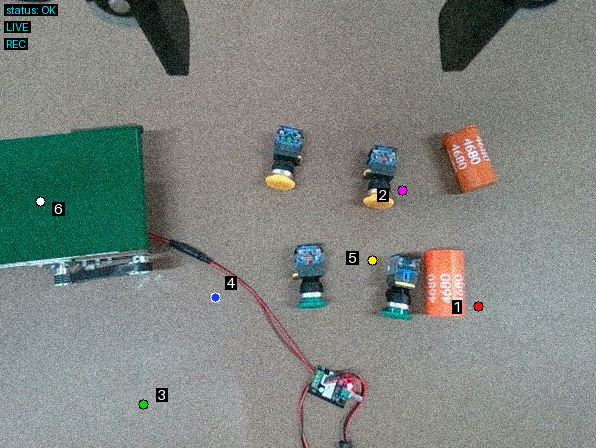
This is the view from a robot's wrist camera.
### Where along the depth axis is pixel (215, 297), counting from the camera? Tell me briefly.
The camera depth at pixel (215, 297) is 53.8 centimeters.

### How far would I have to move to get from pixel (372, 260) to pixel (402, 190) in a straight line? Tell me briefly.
The distance of pixel (372, 260) from pixel (402, 190) is about 10.6 centimeters.

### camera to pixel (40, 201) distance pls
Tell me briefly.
In camera coordinates, pixel (40, 201) has a depth of 47.6 centimeters.

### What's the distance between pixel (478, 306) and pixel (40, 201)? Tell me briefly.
Going straight from pixel (478, 306) to pixel (40, 201) covers 55.4 centimeters.

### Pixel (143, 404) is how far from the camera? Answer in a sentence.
Seen from the camera, pixel (143, 404) lies at a depth of 50.7 centimeters.

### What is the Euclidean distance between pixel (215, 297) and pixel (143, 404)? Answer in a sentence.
In the real scene, pixel (215, 297) and pixel (143, 404) are separated by 15.4 centimeters, point to point.

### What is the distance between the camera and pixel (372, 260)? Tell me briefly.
The camera sees pixel (372, 260) at a depth of 56.3 centimeters.

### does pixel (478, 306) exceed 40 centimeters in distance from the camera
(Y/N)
Y

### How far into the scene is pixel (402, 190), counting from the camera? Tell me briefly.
The range from the camera to pixel (402, 190) is 58.4 centimeters.

